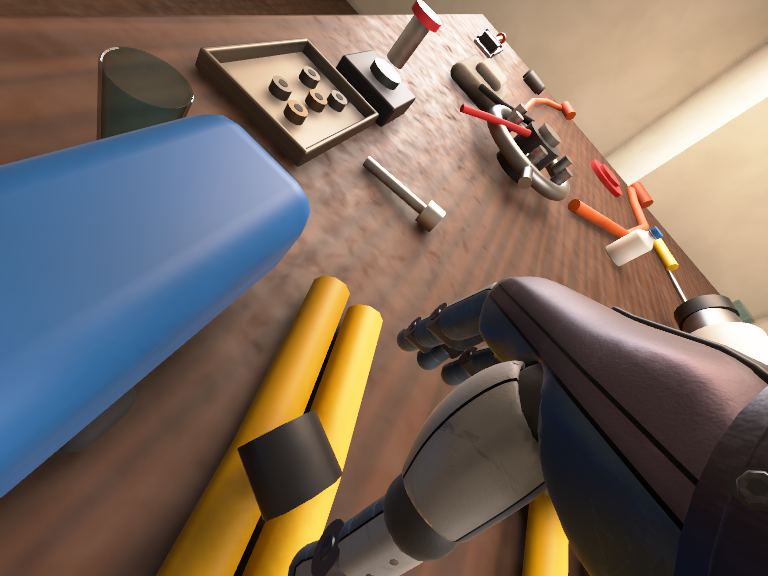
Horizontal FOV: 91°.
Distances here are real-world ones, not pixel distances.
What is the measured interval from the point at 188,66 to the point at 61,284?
1.187 feet

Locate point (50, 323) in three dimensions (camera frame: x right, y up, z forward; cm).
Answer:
(-11.5, -1.2, 12.9)

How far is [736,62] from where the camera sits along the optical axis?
2389mm

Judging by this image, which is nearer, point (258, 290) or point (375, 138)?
point (258, 290)

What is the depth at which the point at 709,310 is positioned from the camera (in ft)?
3.27

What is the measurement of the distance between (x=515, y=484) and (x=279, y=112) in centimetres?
47.3

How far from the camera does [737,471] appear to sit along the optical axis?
0.04 metres

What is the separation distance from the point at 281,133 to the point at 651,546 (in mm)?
438

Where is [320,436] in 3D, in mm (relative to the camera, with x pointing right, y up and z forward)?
(-33, -77, 195)

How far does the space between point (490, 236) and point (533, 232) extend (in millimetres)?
196

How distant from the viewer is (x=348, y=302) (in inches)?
14.64

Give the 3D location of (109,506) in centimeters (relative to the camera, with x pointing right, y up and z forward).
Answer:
(-14.4, -11.5, 19.7)

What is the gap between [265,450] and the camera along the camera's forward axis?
17.8 centimetres

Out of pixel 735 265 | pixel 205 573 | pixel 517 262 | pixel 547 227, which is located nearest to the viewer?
pixel 205 573

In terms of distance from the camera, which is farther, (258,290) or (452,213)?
(452,213)

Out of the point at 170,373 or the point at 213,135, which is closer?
the point at 213,135

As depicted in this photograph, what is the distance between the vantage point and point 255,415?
0.24 metres

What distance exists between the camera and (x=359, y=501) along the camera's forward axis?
0.918 ft

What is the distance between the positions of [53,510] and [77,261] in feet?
0.44

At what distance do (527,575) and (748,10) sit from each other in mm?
3413

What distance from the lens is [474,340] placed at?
167mm

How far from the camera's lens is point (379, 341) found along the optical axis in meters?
0.37

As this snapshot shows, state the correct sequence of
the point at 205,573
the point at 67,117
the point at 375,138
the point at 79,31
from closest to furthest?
the point at 205,573
the point at 67,117
the point at 79,31
the point at 375,138
